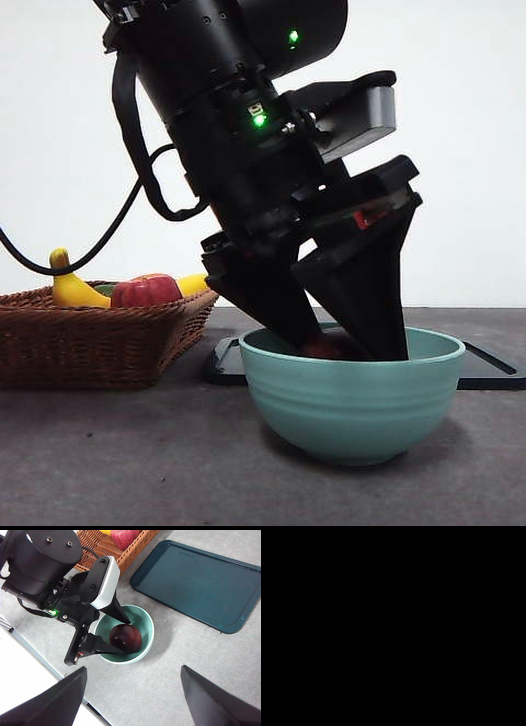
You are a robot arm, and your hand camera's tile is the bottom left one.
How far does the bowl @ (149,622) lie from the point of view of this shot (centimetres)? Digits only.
35.2

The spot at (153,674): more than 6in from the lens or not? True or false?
True

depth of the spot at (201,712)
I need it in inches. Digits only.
3.7

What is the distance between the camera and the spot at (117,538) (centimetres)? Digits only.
44.0

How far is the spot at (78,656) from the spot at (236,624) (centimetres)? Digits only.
28.3

